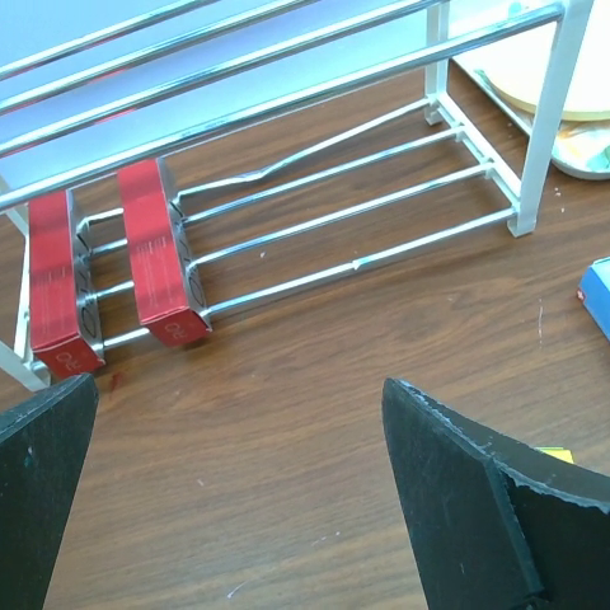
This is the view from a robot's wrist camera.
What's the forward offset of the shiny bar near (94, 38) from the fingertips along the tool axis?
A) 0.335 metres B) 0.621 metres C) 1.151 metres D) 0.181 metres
A) 0.335 metres
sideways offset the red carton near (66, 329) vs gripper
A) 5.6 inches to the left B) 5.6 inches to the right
A) 5.6 inches to the left
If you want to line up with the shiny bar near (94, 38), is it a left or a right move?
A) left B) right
A) left
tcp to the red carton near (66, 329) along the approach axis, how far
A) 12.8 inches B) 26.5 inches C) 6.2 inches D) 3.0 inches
C) 6.2 inches
